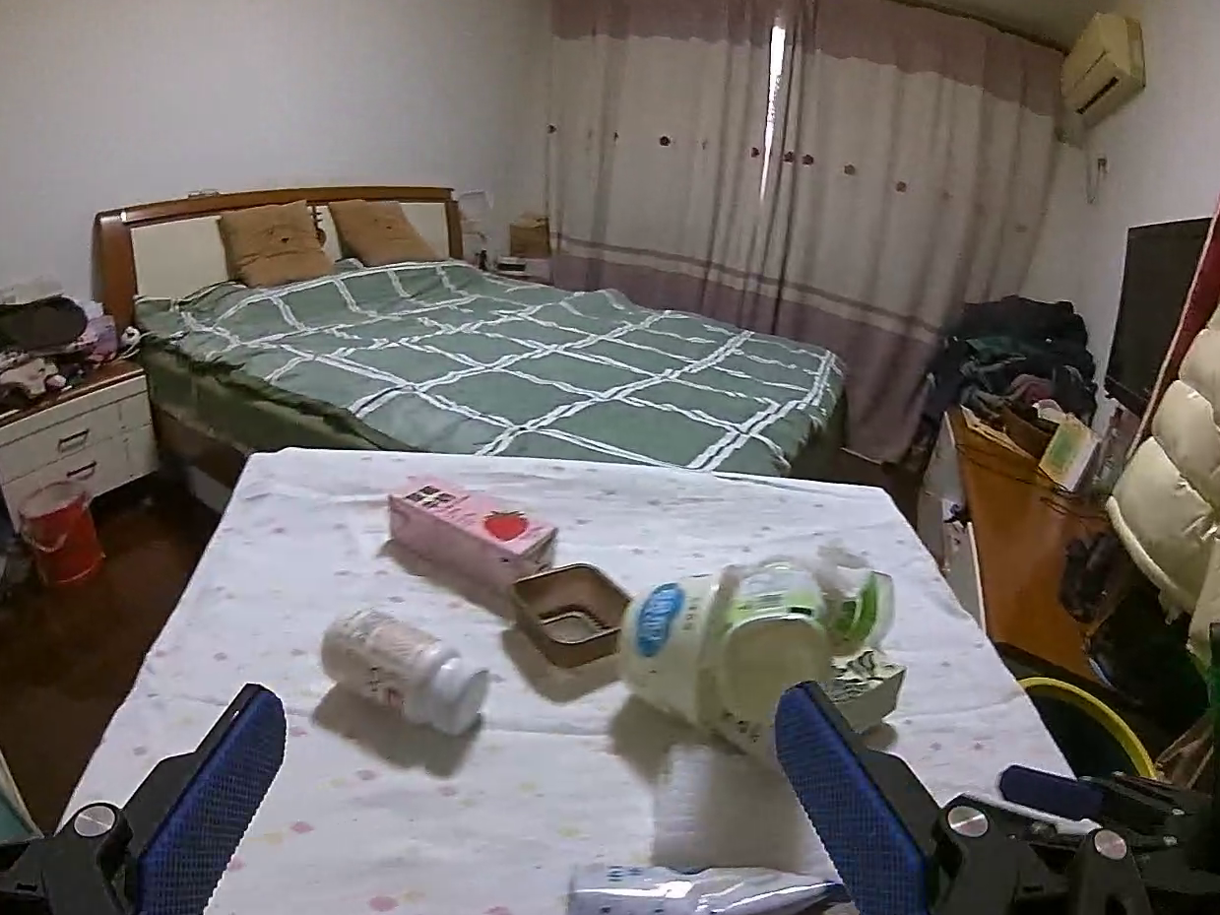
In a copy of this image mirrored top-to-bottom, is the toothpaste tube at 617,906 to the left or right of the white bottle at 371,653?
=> Right
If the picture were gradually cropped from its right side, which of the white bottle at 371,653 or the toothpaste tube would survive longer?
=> The white bottle
